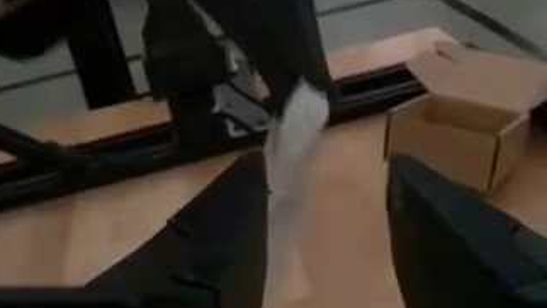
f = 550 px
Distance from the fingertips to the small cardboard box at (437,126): 410 mm.
